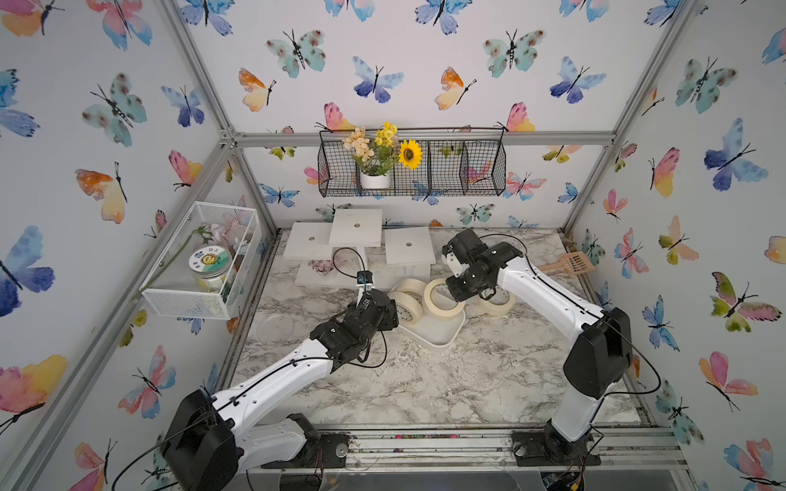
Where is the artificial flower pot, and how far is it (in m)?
(375, 165), 0.944 m
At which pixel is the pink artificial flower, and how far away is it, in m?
(323, 266), 0.988 m
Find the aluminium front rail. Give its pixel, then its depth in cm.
(642, 449), 76.6 cm
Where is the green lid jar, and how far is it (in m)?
(209, 265), 0.656 m
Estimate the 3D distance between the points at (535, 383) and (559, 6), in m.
0.95
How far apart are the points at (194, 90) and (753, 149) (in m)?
1.26
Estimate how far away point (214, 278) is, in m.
0.66
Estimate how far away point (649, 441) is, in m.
0.79
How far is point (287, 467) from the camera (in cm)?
72.7
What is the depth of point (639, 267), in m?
0.89
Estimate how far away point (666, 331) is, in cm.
79.1
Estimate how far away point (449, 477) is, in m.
0.72
